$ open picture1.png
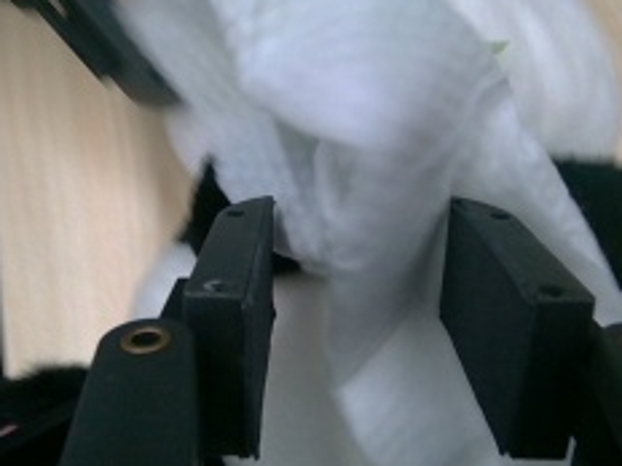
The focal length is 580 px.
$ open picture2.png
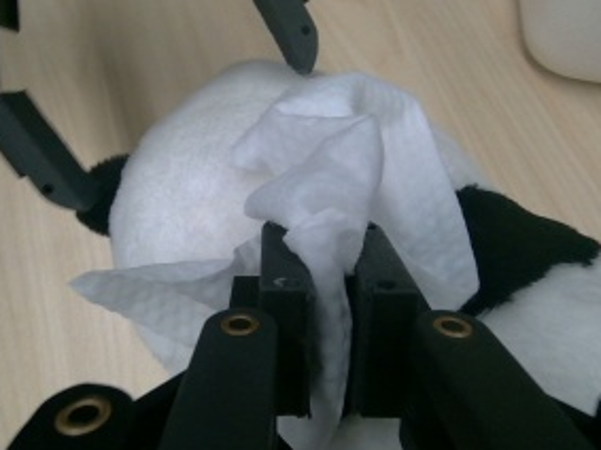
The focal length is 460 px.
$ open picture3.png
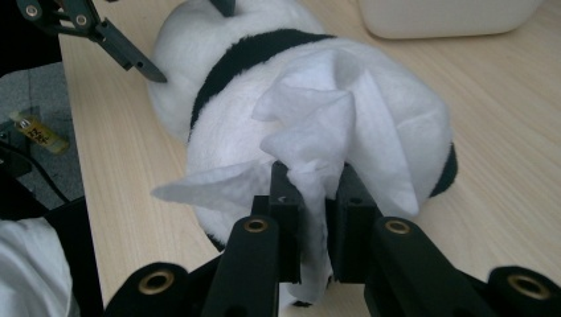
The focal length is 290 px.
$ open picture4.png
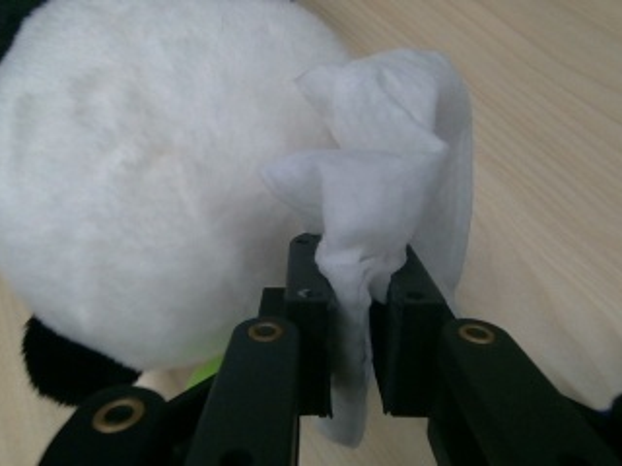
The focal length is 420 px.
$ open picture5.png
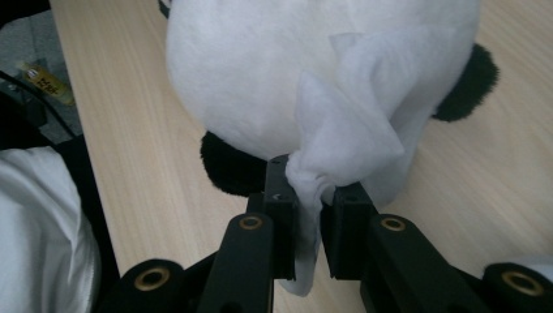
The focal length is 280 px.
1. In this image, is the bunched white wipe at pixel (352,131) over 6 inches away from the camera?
No
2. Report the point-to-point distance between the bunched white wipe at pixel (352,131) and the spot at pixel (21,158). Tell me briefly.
About 15.9 inches.
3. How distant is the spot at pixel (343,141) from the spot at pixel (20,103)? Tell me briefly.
It's about 59.0 inches.
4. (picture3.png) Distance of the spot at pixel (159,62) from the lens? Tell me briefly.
The depth is 7.7 inches.
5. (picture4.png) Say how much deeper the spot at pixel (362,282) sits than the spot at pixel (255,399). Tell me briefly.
1.1 inches more distance.
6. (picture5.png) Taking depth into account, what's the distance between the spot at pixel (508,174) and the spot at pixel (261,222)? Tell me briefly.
I get 6.5 inches.
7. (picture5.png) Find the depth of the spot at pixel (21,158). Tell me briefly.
Around 12.9 inches.
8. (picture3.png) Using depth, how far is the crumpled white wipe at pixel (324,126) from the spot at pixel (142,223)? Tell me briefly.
Approximately 7.9 inches.
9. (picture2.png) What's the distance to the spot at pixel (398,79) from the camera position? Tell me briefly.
Looks like 10.8 inches.
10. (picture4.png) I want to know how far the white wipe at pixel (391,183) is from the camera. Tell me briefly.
3.2 inches, roughly.
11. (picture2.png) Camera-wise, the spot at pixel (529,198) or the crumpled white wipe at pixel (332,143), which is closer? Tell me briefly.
That would be the crumpled white wipe at pixel (332,143).
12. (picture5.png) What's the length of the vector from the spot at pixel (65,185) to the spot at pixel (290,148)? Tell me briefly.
Best guess: 12.7 inches.
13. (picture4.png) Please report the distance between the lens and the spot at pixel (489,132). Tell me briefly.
Estimated at 8.7 inches.
